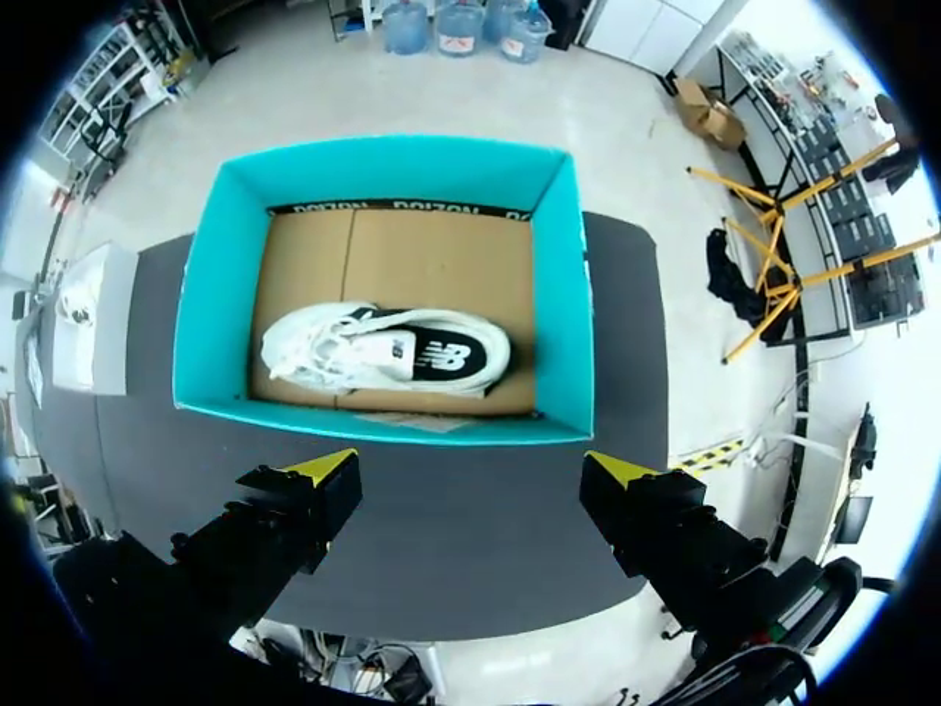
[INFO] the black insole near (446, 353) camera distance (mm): 335
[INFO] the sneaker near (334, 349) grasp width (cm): 8
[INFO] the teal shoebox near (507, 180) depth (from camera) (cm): 33
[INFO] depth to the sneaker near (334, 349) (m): 0.29
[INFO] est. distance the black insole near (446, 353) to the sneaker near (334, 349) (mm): 118
